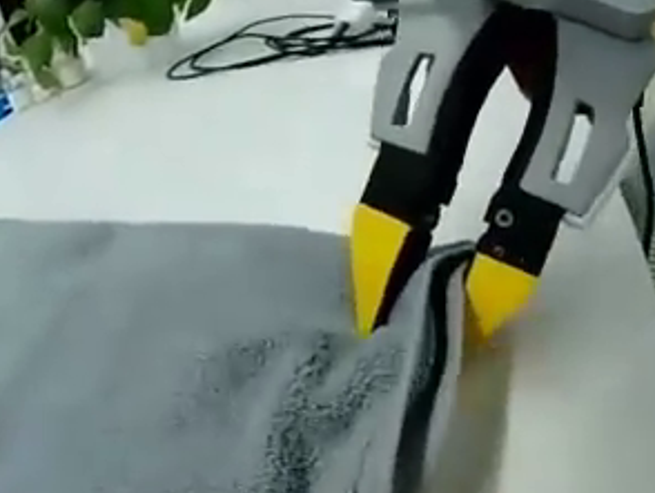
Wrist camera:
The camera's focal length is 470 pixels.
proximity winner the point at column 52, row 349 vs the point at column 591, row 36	The point at column 591, row 36.
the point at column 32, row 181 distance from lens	380 millimetres.
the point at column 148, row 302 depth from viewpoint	192 millimetres.
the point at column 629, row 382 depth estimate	147 millimetres.
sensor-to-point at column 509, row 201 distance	141 millimetres.
